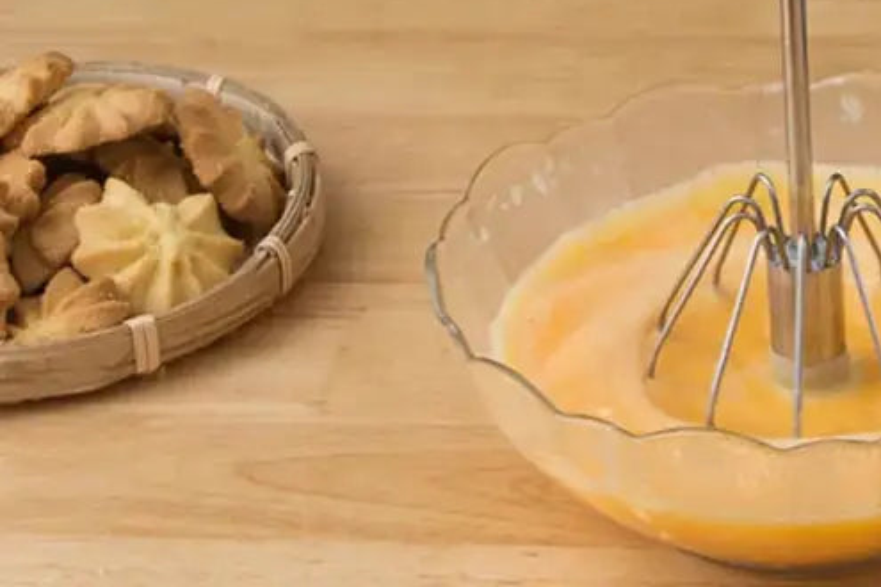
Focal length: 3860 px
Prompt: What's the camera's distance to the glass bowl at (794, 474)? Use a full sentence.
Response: Along the camera's viewing axis, the glass bowl at (794, 474) is 87.3 cm out.

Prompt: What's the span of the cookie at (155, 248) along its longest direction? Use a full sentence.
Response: Physically, the cookie at (155, 248) is about 4.2 cm in length.

